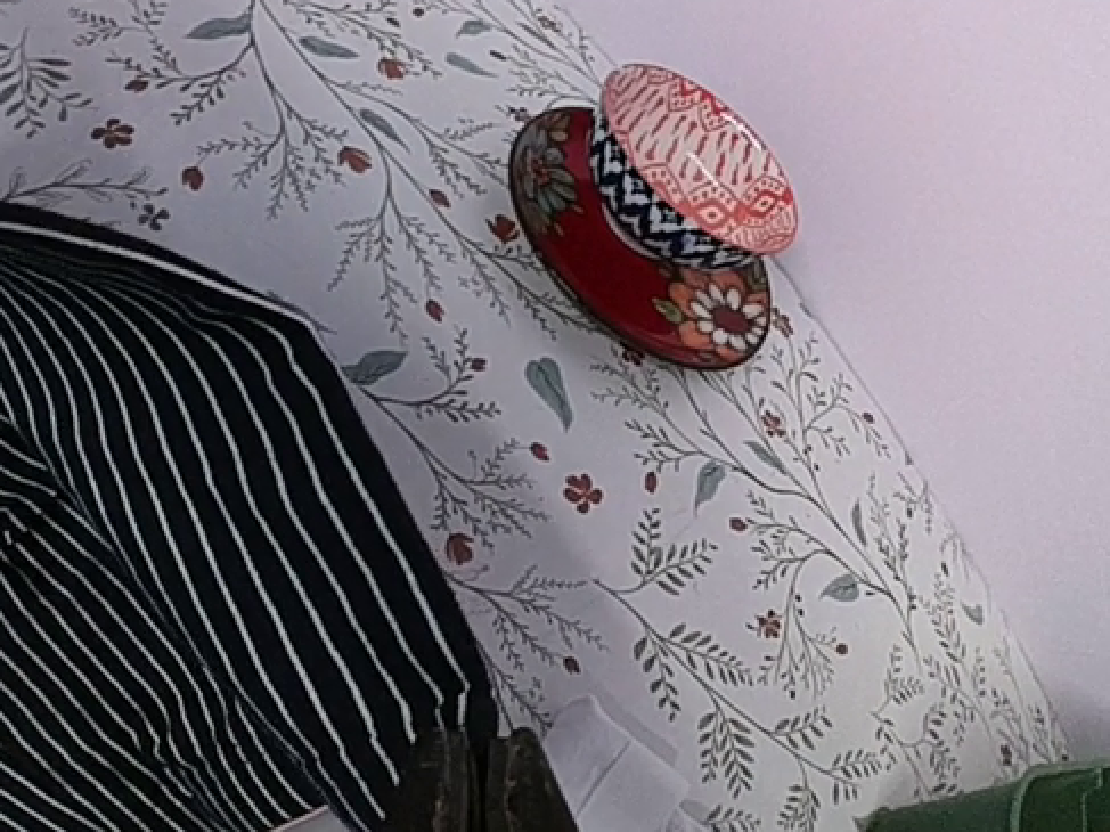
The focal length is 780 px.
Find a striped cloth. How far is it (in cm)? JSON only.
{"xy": [96, 607], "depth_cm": 19.3}
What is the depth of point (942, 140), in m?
0.351
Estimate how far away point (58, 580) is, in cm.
19.1
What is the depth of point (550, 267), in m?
0.345
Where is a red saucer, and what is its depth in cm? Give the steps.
Position in the image: (684, 315)
Edge pixels: (515, 144), (751, 355)
Apparent span = sqrt((751 - 515)^2 + (355 - 144)^2) = 317 px
Actual span ≈ 15.2 cm
Depth = focal length * actual span / apparent span = 780 * 15.2 / 317 = 37.4 cm
